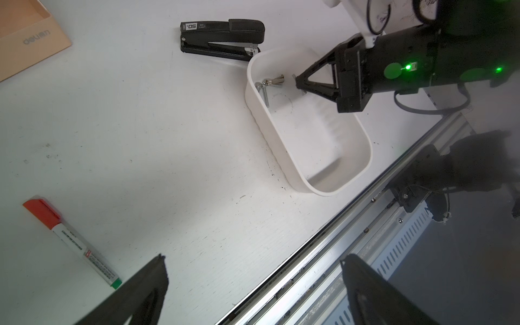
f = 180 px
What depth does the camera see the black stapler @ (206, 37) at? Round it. Approx. 32 centimetres.
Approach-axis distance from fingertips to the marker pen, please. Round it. Approx. 10 centimetres.
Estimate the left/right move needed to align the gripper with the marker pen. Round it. 25 centimetres left.
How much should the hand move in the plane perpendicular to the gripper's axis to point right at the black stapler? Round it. 9 centimetres left; 12 centimetres up.
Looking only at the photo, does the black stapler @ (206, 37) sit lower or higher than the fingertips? Higher.
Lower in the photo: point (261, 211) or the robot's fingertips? The robot's fingertips.
